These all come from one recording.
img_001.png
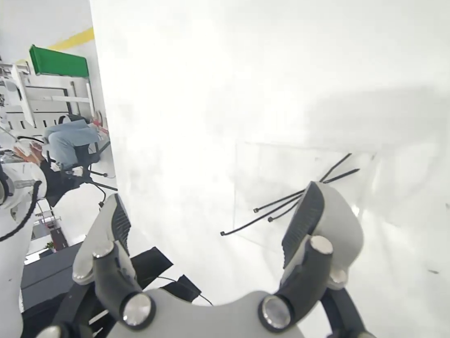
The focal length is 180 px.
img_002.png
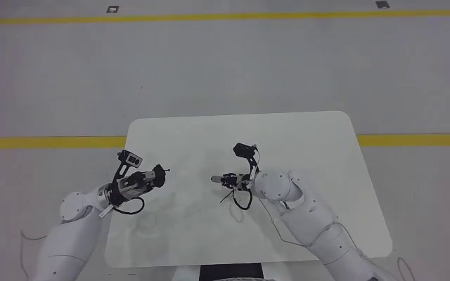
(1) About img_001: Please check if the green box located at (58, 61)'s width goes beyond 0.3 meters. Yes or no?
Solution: no
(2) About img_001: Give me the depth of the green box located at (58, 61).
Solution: about 1.88 meters
